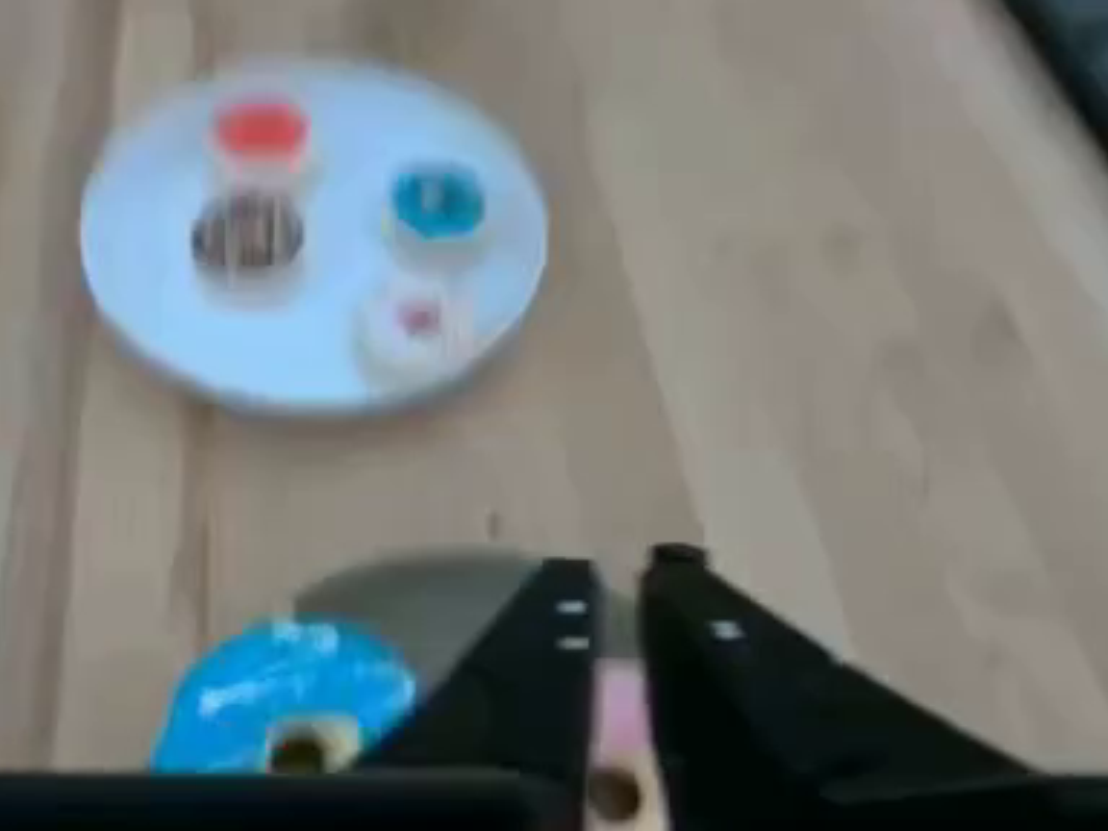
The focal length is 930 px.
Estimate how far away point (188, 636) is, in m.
0.31
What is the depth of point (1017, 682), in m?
0.34
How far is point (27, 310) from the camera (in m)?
0.38
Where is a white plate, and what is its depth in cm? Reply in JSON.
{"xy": [261, 347], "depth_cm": 35.6}
